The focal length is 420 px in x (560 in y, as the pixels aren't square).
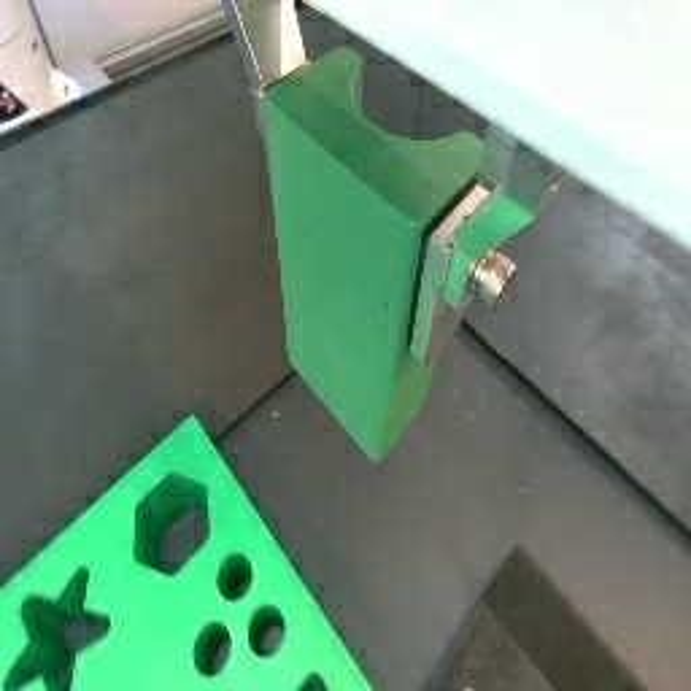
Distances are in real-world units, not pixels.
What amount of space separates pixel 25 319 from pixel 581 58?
0.33 metres

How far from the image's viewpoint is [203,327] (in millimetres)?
339

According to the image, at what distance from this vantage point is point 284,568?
262 mm

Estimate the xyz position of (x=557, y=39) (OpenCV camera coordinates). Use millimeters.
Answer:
(34, -35, 64)

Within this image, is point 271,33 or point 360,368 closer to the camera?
point 271,33

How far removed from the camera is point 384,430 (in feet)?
0.54

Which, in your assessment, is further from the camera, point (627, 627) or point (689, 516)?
point (689, 516)

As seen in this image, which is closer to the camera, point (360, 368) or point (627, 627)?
point (360, 368)

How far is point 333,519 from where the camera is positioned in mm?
328

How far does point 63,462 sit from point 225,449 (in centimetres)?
11.5

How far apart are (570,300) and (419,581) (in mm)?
222

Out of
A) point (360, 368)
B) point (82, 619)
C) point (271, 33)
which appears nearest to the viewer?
point (271, 33)

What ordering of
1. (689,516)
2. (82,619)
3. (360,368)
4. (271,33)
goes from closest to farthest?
1. (271,33)
2. (360,368)
3. (82,619)
4. (689,516)

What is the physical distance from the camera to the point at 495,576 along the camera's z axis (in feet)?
0.95

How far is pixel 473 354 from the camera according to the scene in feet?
1.33

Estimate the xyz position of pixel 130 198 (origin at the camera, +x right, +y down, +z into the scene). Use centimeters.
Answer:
(-15.3, -8.2, 31.0)

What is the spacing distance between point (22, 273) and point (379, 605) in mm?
298

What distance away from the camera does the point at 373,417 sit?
0.536ft

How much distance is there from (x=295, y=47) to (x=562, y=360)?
32.4cm

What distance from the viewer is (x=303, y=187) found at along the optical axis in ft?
0.43

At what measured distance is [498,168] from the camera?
0.314 feet

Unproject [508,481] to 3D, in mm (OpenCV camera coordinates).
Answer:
(141, 84, 345)

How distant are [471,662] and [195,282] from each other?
0.29m
